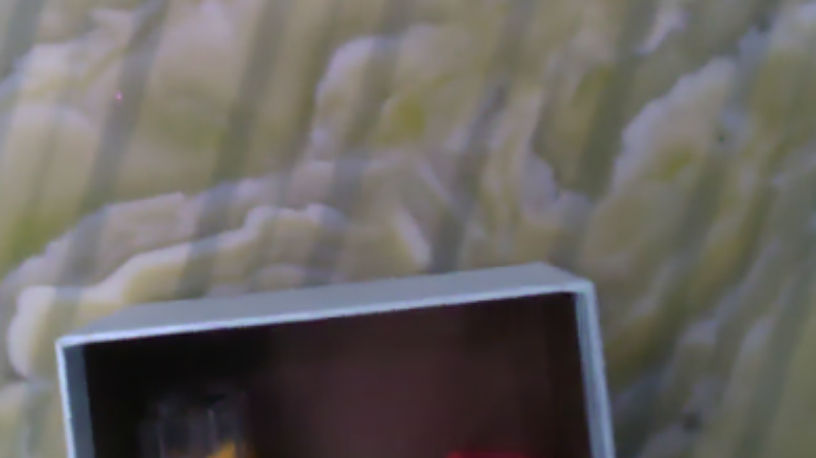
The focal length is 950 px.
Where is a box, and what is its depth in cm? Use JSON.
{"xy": [400, 370], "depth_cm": 32.3}
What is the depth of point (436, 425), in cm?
32.4
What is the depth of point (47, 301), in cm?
32.4
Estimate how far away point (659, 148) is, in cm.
32.3
